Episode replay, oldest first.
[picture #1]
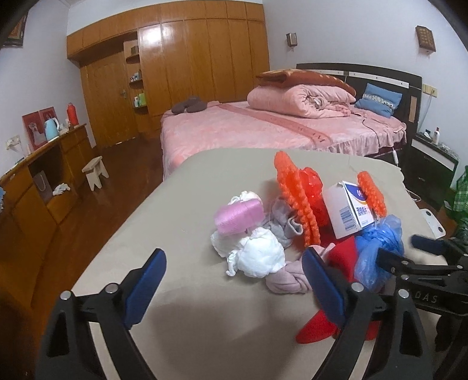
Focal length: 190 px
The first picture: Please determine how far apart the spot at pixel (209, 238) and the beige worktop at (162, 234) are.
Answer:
Somewhere around 3 inches.
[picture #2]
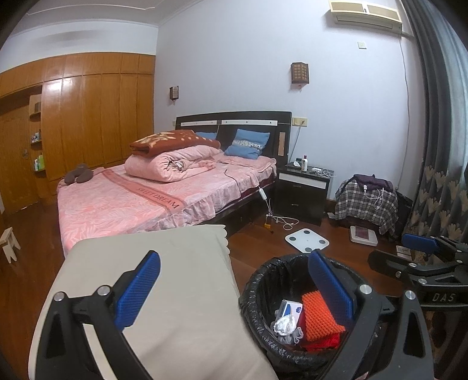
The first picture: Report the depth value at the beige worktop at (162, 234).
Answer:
About 10 inches from the camera.
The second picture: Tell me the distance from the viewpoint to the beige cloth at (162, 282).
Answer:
About 16 inches from the camera.
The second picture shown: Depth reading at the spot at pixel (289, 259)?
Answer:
About 18 inches from the camera.
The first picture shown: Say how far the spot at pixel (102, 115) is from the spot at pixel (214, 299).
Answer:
Around 153 inches, point to point.
